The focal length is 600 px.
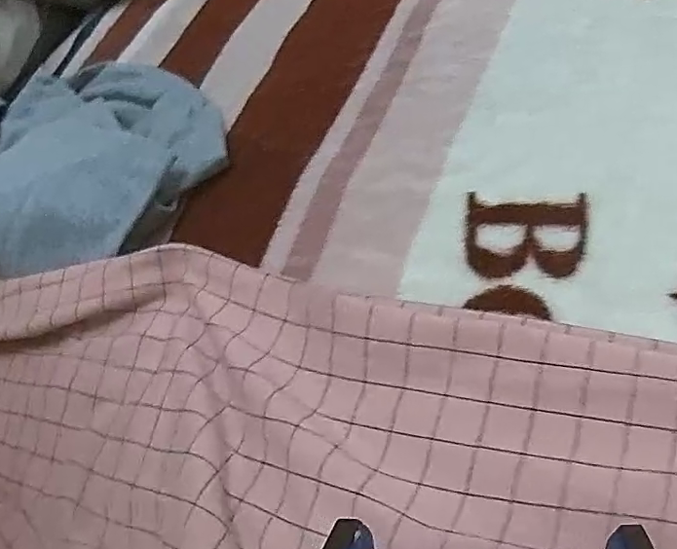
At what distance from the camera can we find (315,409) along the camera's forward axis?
0.218 meters

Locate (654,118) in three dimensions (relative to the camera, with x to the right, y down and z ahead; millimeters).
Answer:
(138, -77, 241)

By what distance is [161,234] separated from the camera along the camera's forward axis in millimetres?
331

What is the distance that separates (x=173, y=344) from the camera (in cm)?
26.2

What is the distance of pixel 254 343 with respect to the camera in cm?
24.5

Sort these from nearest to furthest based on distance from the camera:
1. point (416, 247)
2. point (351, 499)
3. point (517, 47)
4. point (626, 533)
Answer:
point (626, 533), point (351, 499), point (416, 247), point (517, 47)

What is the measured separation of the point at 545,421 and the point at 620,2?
0.826 ft

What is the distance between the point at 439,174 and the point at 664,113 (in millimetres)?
109

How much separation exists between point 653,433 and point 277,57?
325 mm

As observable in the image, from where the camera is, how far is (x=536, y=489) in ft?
0.554

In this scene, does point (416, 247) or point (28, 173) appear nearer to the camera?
point (416, 247)

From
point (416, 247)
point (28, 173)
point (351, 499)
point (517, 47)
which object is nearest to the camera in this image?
point (351, 499)

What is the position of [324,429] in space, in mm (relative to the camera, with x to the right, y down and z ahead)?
(-6, 55, 212)

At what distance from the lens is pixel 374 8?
37.1 centimetres

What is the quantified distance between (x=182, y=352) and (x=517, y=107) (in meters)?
0.191

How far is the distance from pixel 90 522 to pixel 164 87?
0.959 ft

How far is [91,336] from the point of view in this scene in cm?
28.4

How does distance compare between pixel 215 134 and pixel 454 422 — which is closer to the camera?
pixel 454 422

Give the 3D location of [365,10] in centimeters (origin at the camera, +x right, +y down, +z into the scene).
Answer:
(1.0, -17.7, 37.4)

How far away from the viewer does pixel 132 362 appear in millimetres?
266

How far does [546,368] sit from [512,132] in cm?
12.5

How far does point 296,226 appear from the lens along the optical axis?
0.944 ft
